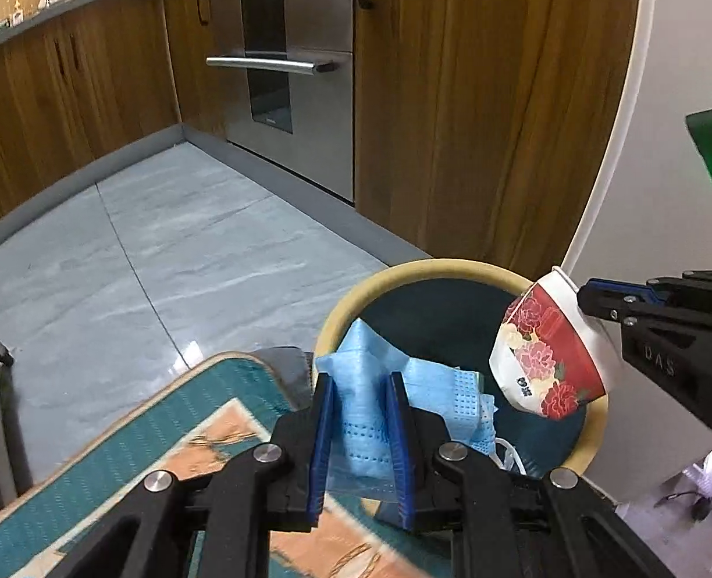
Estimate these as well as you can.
* **more distant of the bin @ <419, 268> / the blue face mask @ <363, 402>:** the bin
* **camera range to the mat @ <175, 440>:** 9.9 inches
* **est. distance the bin @ <419, 268> to the spot at <209, 217>:** 29.2 inches
* **the spot at <209, 217> observed depth:** 35.9 inches
* **the spot at <242, 300> range from camera:** 27.2 inches
* **the spot at <620, 298> range from camera:** 6.0 inches
* **measured depth of the spot at <90, 515>:** 7.5 inches
